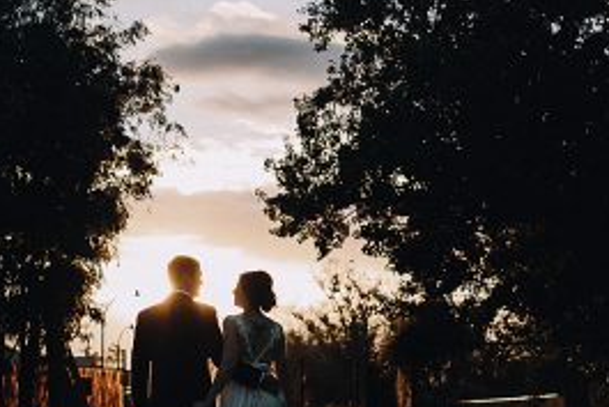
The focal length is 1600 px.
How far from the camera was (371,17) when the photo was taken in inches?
1457

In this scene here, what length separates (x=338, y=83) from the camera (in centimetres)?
3815

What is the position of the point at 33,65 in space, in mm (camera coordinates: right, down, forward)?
(-6132, -3120, 35808)

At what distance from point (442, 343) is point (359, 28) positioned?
7568 mm

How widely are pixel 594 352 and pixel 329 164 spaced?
24.9ft

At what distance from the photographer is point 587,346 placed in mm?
35533

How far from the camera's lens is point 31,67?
1407 inches

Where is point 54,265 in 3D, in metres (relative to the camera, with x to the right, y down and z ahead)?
(-5.98, 1.48, 37.86)

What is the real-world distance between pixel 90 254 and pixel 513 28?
11.4 meters

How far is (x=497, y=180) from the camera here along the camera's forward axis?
3410cm

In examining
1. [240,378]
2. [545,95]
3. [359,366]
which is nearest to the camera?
[240,378]

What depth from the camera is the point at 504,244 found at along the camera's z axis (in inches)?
1455

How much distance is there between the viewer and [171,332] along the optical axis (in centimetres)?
1120

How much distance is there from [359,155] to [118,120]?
302 inches

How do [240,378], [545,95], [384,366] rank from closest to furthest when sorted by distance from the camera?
[240,378], [545,95], [384,366]

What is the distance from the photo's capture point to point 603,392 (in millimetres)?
37556

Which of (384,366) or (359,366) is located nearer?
(384,366)

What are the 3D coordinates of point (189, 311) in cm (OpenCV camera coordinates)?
(-82, 77, 1130)

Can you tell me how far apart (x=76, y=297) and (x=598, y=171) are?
1302 centimetres

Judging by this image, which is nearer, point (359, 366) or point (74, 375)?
point (74, 375)

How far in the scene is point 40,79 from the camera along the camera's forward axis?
36316mm

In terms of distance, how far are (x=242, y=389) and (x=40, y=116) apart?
25690 millimetres

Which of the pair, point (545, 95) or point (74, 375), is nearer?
point (545, 95)
